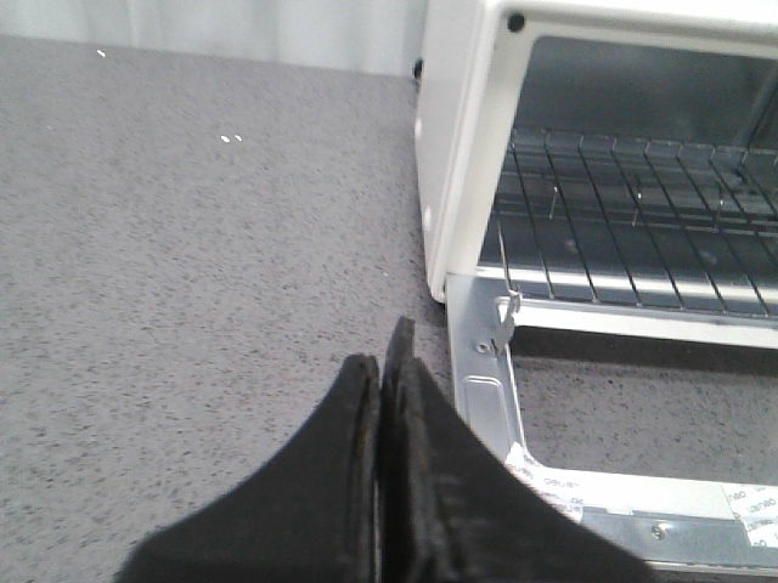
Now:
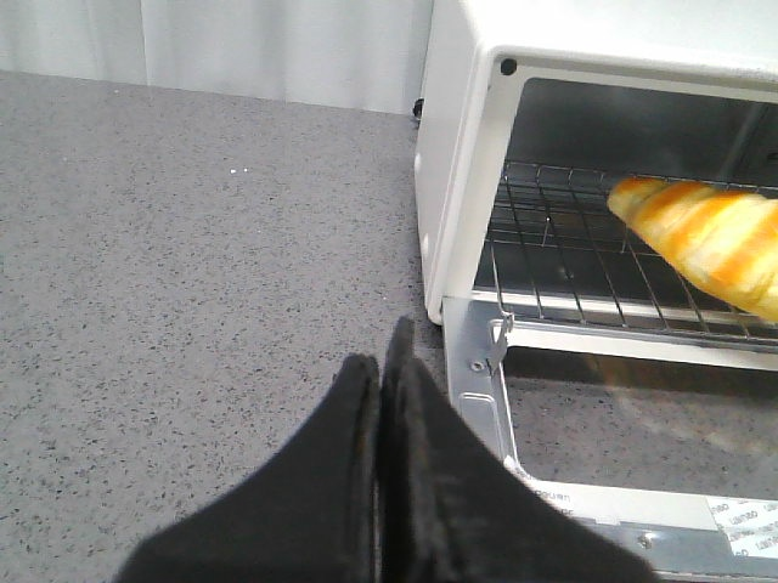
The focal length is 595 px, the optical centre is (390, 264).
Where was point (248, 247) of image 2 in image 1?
[243, 220]
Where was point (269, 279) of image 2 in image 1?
[264, 255]
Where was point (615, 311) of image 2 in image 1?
[628, 288]
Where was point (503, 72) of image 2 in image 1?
[511, 29]
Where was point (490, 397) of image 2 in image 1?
[496, 380]
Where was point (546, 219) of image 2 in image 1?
[555, 189]
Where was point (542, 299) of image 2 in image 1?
[552, 275]
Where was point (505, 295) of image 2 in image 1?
[512, 271]
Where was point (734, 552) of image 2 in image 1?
[752, 542]
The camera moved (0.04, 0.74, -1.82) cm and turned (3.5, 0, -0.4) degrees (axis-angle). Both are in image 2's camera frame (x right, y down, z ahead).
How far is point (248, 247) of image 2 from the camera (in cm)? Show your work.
Match in image 1: (243, 220)
Lens distortion: small
Corrected for the turn = (243, 220) rotated by (-3.5, 0, 0.4) degrees = (244, 255)
Parallax in y = 255 - 247 = 8 px, too small to triangulate
Estimated depth ≈ 46.4 cm
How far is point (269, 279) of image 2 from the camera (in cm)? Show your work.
Match in image 1: (264, 255)
Lens distortion: small
Corrected for the turn = (264, 255) rotated by (-3.5, 0, 0.4) degrees = (264, 290)
Parallax in y = 290 - 279 = 11 px
Pixels from centre = 290 - 264 = 26 px
Depth = (focal length * move down - pixels from centre * move ahead) / parallax = (595 * 0.74 - 26 * (-1.82)) / 11 = (440.3 - (-47.32)) / 11 = 487.62 / 11 = 44.3 cm
